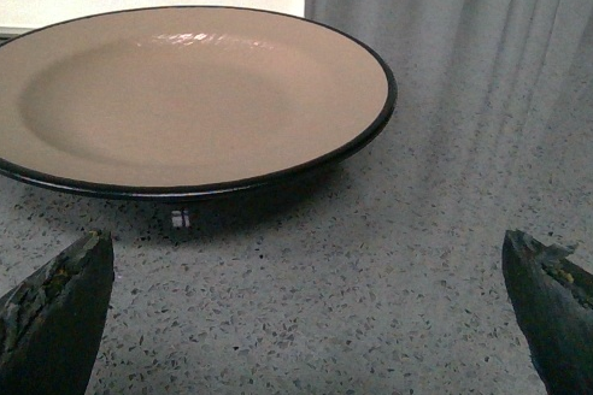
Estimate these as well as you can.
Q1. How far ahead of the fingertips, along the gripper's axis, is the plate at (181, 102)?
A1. 0.18 m

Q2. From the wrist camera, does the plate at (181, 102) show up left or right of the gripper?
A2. Left

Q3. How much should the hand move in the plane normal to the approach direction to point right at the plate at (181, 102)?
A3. Left by 0.05 m and down by 0.05 m

